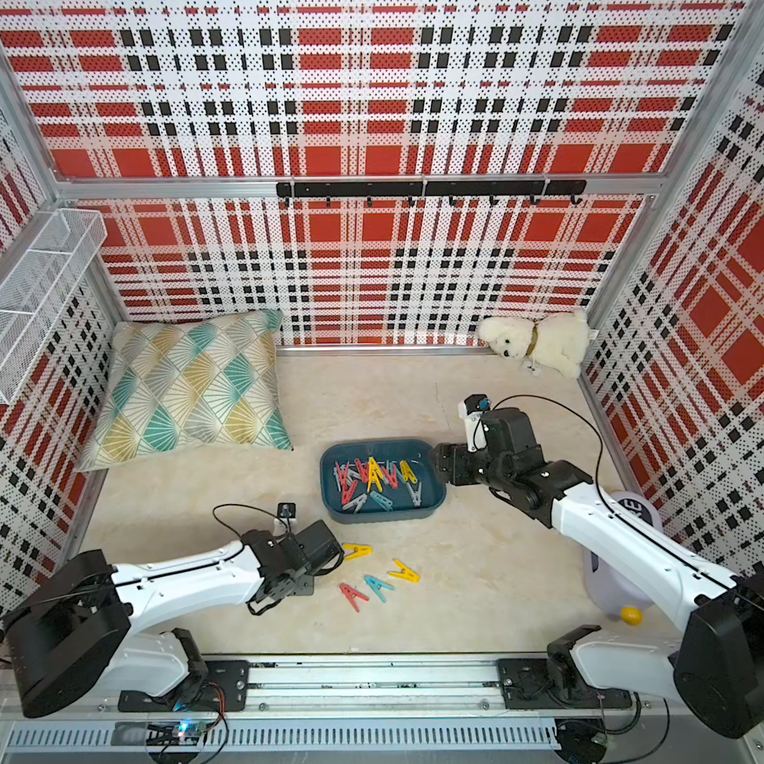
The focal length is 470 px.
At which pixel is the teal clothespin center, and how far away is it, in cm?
(375, 585), 85.1 cm
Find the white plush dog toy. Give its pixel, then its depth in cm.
(558, 344), 116.0 cm
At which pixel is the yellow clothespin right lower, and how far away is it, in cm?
(407, 573), 86.0 cm
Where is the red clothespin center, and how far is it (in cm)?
(351, 595), 84.5 cm
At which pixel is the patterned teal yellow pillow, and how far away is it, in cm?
(212, 382), 95.2 cm
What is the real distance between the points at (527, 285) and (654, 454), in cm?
47.2
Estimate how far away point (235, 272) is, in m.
1.109
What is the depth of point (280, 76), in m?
0.785
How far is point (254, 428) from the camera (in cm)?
93.2
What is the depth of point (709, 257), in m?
0.843
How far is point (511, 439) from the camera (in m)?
0.641
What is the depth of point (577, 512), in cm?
55.0
